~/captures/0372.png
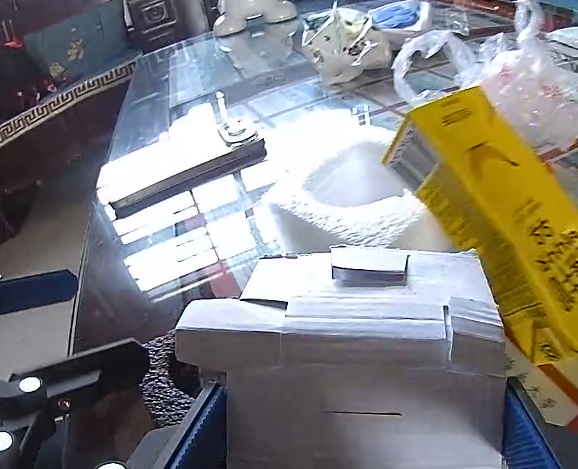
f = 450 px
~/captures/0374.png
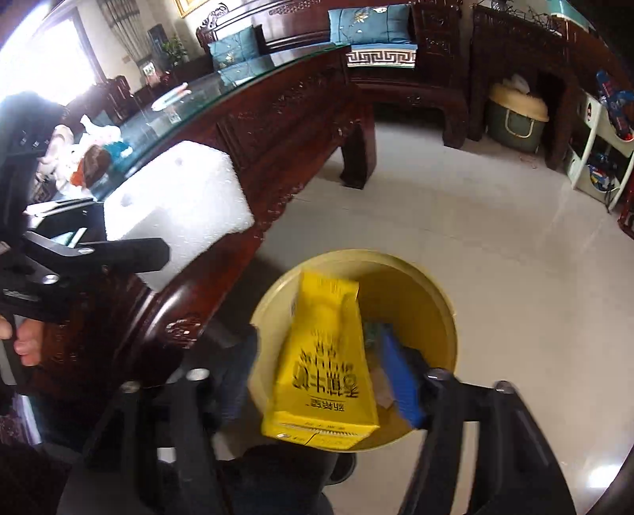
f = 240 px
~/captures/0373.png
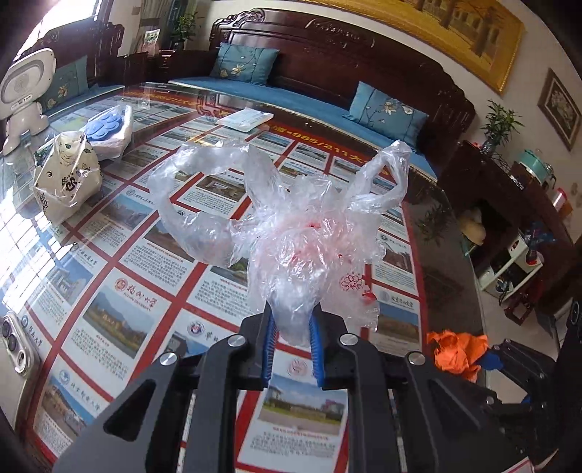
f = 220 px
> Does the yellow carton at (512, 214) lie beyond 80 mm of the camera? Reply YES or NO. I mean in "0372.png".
YES
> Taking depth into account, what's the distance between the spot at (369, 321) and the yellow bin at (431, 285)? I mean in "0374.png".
245 mm
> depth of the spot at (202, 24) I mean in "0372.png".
1989 mm
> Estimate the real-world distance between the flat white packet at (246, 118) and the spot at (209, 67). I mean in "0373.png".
1472 mm
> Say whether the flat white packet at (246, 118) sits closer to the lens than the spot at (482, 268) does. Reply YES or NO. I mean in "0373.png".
YES
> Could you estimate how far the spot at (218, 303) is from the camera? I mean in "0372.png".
129 mm
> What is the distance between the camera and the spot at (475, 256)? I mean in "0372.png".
136 mm
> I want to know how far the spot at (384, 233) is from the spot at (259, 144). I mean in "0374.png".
462 mm
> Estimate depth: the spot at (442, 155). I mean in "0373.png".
925 mm
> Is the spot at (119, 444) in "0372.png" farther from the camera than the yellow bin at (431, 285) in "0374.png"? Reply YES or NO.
NO
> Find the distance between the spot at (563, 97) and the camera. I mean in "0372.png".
282 mm
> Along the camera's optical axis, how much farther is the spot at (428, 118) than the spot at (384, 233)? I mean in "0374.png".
341 mm
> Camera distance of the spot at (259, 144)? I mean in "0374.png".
378 mm
